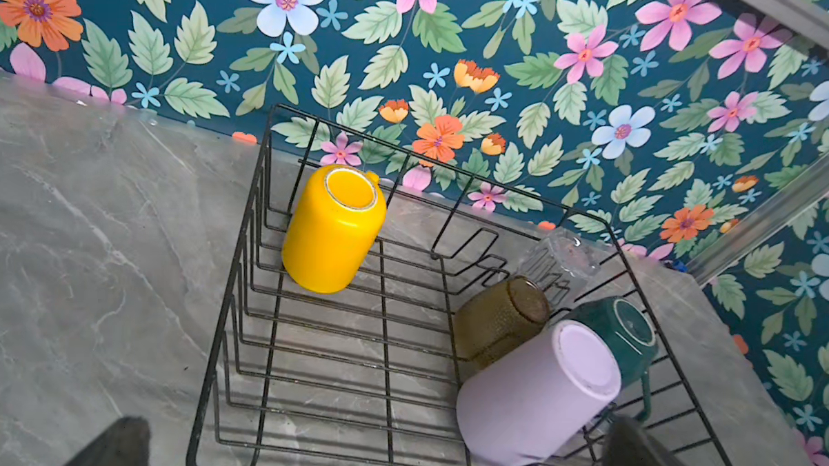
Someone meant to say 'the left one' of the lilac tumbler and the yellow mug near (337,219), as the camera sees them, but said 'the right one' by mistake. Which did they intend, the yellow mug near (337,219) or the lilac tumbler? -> The yellow mug.
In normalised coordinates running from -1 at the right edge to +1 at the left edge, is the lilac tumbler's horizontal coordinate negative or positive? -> Negative.
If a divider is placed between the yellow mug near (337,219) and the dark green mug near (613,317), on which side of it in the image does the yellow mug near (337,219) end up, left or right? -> Left.
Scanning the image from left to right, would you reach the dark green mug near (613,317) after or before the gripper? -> After.
